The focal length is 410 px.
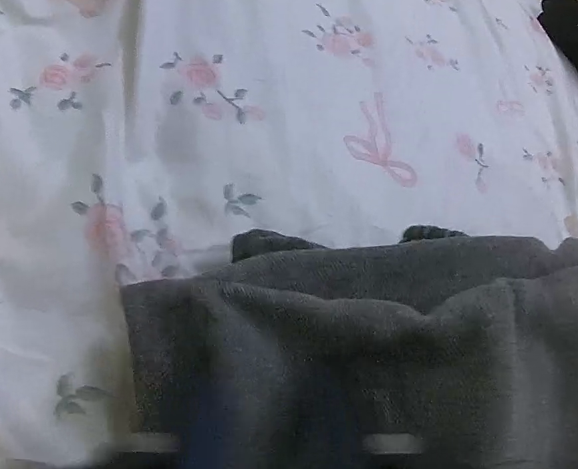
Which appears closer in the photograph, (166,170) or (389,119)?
(166,170)

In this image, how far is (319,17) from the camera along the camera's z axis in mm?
260

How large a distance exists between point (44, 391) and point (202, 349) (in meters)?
0.072

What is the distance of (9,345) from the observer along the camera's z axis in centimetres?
12.3

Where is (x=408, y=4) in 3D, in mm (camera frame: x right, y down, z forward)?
(107, -205, 314)

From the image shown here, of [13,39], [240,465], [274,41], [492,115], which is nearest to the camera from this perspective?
[240,465]

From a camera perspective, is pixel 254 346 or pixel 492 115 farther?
pixel 492 115

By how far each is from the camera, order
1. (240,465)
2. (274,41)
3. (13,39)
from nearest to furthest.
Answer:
1. (240,465)
2. (13,39)
3. (274,41)

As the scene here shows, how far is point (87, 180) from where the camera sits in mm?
161

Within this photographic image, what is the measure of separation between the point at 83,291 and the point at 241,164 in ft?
0.317

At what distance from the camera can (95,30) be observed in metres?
0.193

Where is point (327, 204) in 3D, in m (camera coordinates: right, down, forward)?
(0.019, -0.015, 0.209)

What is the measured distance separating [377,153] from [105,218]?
154mm

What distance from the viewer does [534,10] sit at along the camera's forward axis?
0.430m

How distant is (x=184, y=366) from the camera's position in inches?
4.32

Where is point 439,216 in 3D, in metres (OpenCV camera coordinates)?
(0.091, -0.011, 0.238)

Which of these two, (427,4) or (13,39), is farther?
(427,4)

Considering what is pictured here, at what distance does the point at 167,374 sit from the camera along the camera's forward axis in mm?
110

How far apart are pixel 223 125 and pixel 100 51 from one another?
0.081 m

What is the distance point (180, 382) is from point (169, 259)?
0.069 metres

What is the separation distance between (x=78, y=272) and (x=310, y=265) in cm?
9.0

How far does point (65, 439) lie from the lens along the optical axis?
0.121 metres

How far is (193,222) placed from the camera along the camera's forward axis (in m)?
0.178
